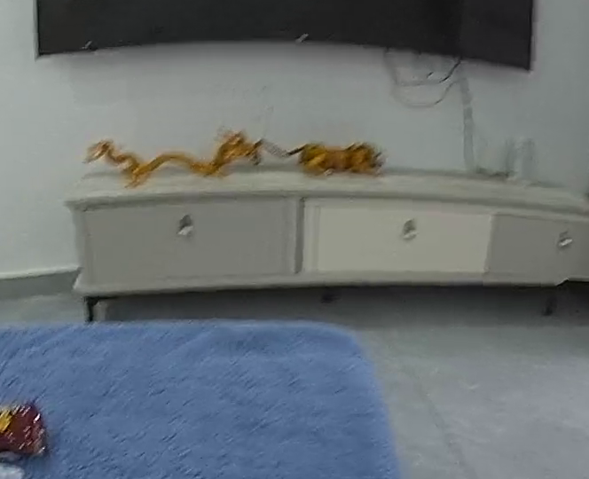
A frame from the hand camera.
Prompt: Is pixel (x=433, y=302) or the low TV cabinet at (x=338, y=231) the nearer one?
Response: the low TV cabinet at (x=338, y=231)

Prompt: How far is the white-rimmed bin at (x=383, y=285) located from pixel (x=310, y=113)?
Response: white-rimmed bin not visible

